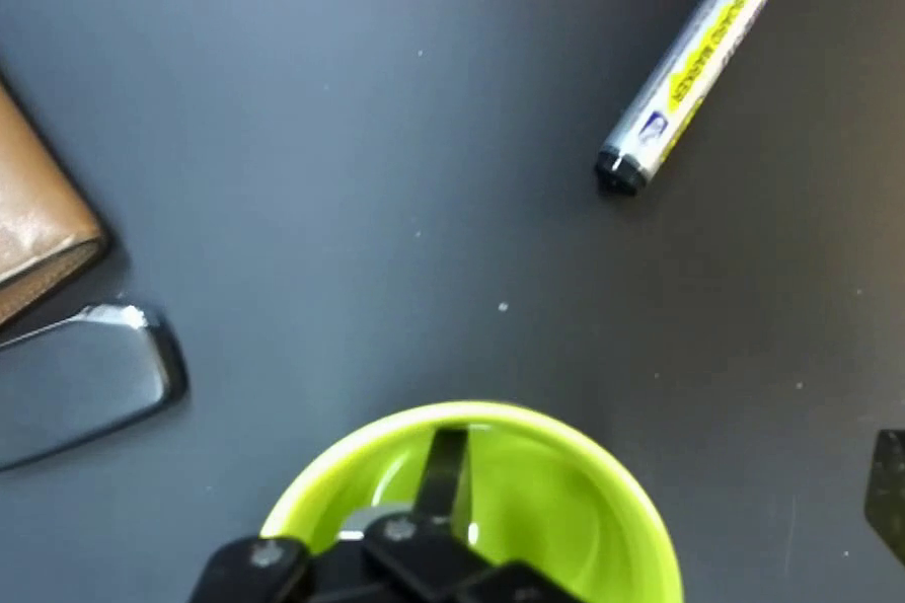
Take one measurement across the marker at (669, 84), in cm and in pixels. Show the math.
True size ~ 1.7 cm
Endpoints: (653, 73), (699, 105)
Apparent size = sqrt((699 - 653)**2 + (105 - 73)**2) = 56 px
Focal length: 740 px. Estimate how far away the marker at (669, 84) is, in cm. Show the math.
Distance = focal length * true size / apparent size = 740 * 1.7 / 56 = 22.5 cm
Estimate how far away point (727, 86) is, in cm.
24.6
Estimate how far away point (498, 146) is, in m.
0.243
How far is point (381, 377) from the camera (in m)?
0.240
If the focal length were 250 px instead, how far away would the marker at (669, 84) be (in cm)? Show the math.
Distance = focal length * true size / apparent size = 250 * 1.7 / 56 = 7.6 cm
